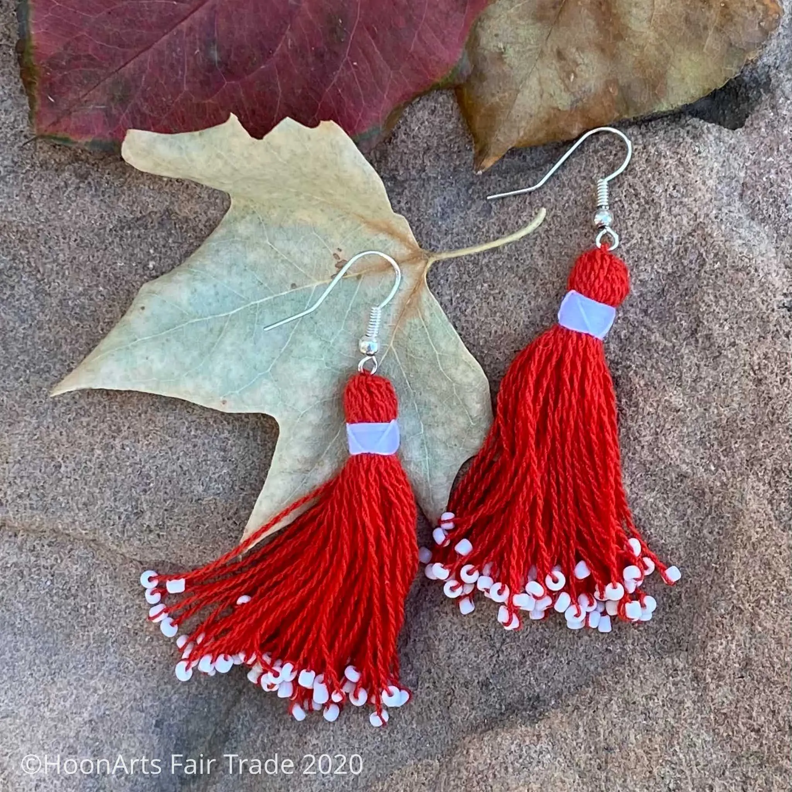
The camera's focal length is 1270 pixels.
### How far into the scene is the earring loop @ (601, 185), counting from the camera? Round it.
About 18 centimeters from the camera.

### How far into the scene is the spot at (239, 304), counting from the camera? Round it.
About 18 centimeters from the camera.

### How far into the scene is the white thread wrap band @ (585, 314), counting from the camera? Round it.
About 18 centimeters from the camera.

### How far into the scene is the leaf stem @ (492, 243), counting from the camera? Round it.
About 18 centimeters from the camera.

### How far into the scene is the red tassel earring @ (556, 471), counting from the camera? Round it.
About 18 centimeters from the camera.

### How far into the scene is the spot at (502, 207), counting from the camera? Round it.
About 19 centimeters from the camera.

